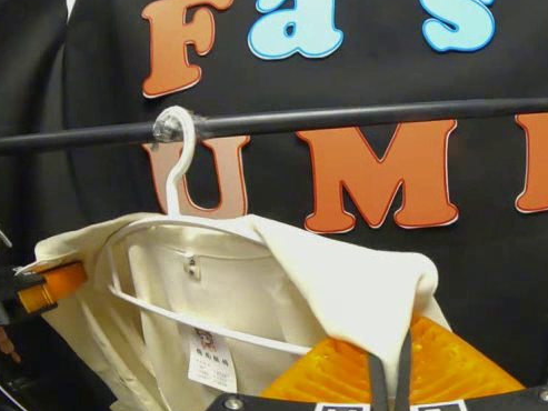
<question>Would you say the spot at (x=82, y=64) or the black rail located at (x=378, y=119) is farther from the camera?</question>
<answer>the spot at (x=82, y=64)</answer>
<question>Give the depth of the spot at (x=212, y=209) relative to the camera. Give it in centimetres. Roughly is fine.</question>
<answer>93 centimetres</answer>
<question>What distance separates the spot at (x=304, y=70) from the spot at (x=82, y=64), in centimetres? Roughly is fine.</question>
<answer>77 centimetres</answer>
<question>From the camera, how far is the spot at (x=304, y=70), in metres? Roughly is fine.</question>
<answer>0.79 metres</answer>
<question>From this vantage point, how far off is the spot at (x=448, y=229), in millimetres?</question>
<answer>789 millimetres</answer>
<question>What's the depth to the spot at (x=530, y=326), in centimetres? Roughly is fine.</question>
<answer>80 centimetres</answer>
